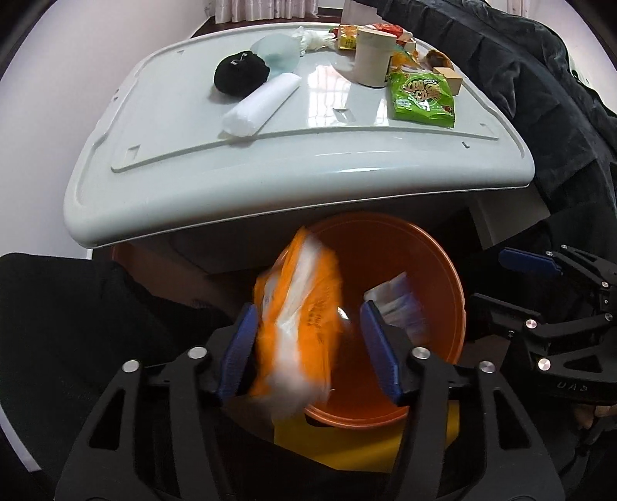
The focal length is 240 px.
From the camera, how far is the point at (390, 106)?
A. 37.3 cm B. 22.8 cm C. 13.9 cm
B.
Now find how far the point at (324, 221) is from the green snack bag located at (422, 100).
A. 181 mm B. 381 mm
A.
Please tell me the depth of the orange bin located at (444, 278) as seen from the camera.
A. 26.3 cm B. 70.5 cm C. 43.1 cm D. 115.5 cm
A.
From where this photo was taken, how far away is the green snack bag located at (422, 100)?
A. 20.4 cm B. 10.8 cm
A.
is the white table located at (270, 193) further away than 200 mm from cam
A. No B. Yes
A.
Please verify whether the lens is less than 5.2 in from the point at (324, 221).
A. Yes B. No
B.
